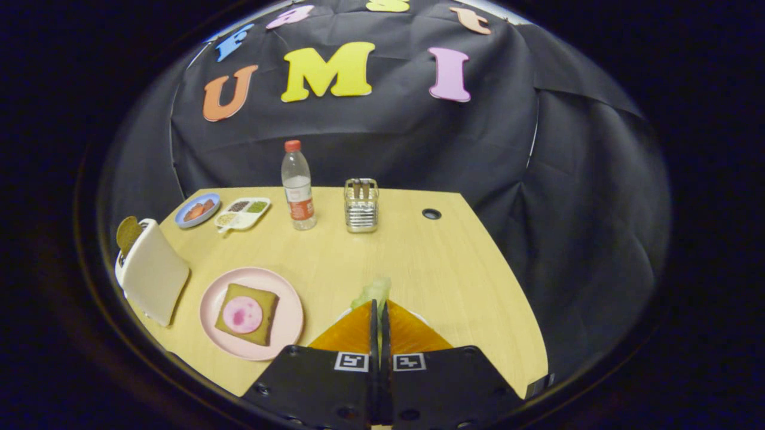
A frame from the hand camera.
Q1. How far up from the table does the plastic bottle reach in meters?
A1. 0.230 m.

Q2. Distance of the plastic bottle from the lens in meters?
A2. 0.355 m.

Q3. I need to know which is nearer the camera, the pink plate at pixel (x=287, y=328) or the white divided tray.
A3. The pink plate.

